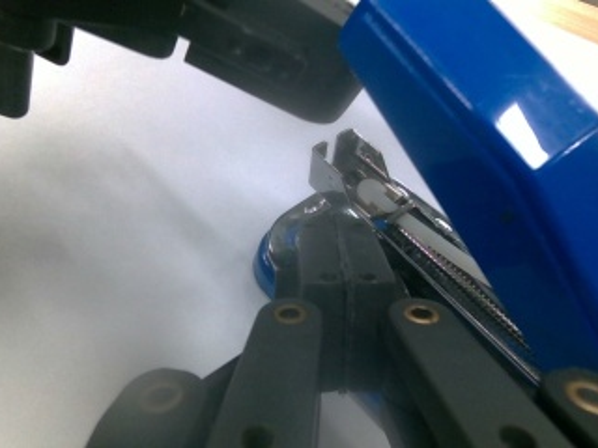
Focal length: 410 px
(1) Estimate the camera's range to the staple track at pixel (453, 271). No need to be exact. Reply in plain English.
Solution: The staple track at pixel (453, 271) sits 0.09 meters from the camera.
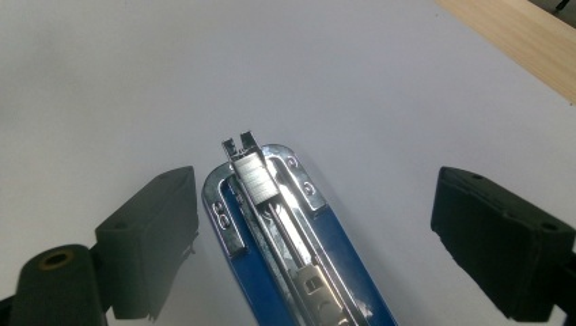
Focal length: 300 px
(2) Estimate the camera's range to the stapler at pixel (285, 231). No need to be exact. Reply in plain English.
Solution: The stapler at pixel (285, 231) sits 0.12 meters from the camera.
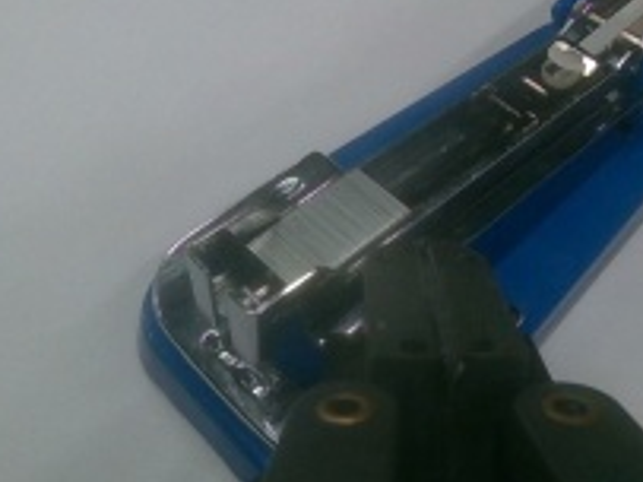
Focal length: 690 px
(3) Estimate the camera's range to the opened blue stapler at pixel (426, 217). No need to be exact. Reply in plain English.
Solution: The opened blue stapler at pixel (426, 217) sits 0.11 meters from the camera.
